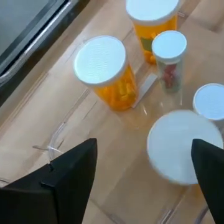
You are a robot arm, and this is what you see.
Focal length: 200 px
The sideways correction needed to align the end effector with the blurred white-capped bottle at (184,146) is 1.0 inches to the right.
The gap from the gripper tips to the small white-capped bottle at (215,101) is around 2.4 inches.
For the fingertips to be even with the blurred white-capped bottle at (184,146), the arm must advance 0.8 inches.
